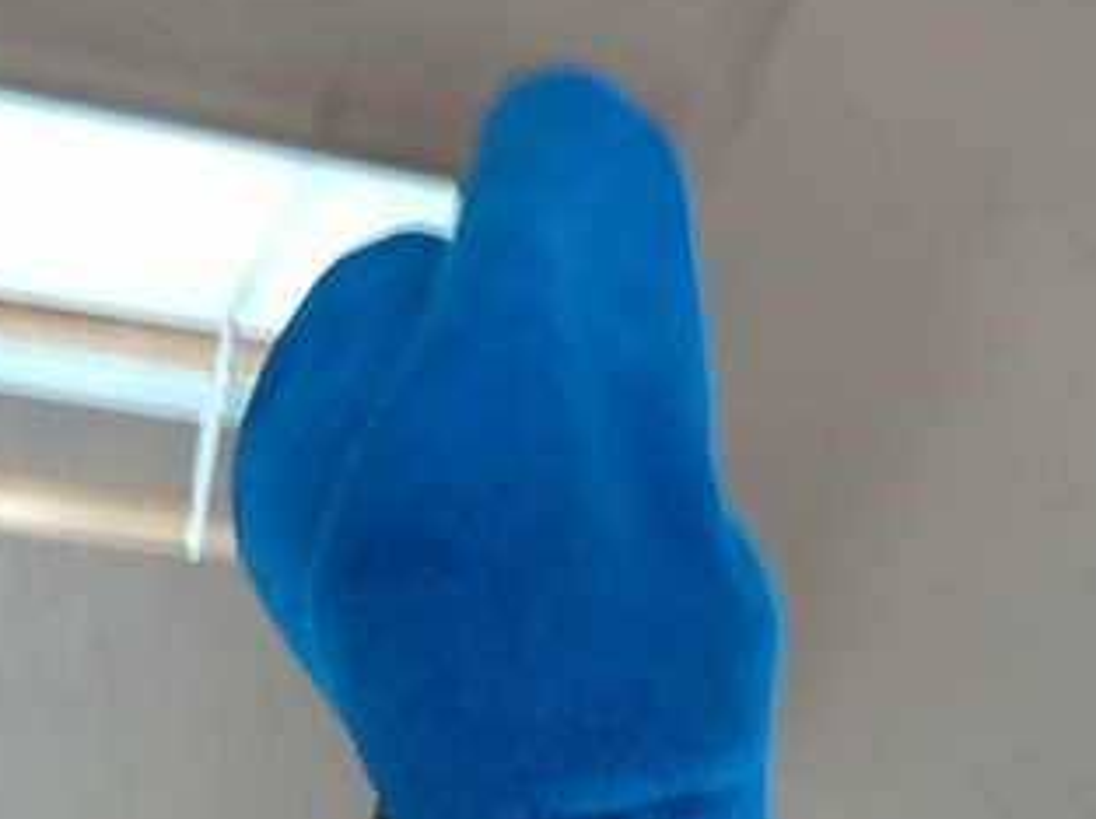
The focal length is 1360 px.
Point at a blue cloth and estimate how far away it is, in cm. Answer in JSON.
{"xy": [502, 558], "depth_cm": 14.4}
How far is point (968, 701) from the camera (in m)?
0.632
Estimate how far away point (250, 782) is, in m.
0.601
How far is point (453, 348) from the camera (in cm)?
16.1
